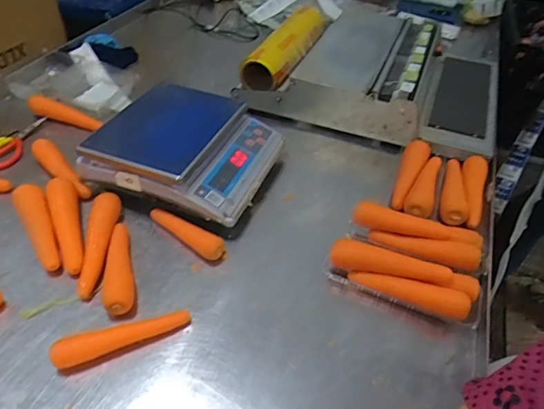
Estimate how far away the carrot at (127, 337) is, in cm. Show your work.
Opposite edges: (49, 357), (190, 316)
Actual span ≈ 20.1 cm
Apparent span = sqrt((190 - 49)^2 + (357 - 316)^2) = 147 px
Focal length ≈ 440 px
Depth = focal length * actual span / apparent span = 440 * 20.1 / 147 = 60.2 cm
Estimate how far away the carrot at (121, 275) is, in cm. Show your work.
Opposite edges: (115, 225), (125, 314)
Actual span ≈ 14.1 cm
Apparent span = sqrt((125 - 115)^2 + (314 - 225)^2) = 90 px
Depth = focal length * actual span / apparent span = 440 * 14.1 / 90 = 68.9 cm
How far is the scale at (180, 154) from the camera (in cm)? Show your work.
Opposite edges: (77, 147), (252, 204)
Actual span ≈ 35.8 cm
Apparent span = sqrt((252 - 77)^2 + (204 - 147)^2) = 184 px
Depth = focal length * actual span / apparent span = 440 * 35.8 / 184 = 85.6 cm
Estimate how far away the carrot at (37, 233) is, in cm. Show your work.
Opposite edges: (23, 184), (53, 272)
Actual span ≈ 15.4 cm
Apparent span = sqrt((53 - 23)^2 + (272 - 184)^2) = 93 px
Depth = focal length * actual span / apparent span = 440 * 15.4 / 93 = 72.9 cm
